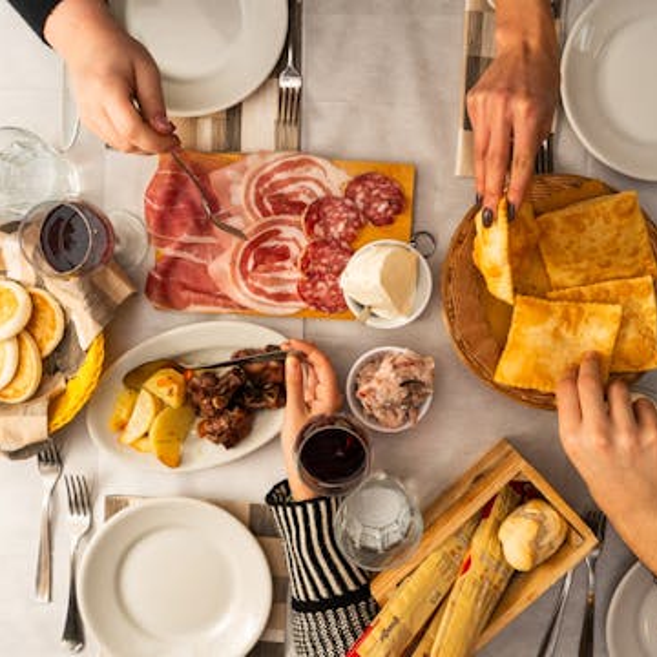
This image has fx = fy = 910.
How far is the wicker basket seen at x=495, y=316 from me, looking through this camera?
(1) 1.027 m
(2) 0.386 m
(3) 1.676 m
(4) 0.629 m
1

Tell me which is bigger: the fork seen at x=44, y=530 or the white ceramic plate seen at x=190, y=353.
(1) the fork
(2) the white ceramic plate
2

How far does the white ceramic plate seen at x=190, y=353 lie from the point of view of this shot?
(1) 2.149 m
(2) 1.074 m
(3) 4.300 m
2

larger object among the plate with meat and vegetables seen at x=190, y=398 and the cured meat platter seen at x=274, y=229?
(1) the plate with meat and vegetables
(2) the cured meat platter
2

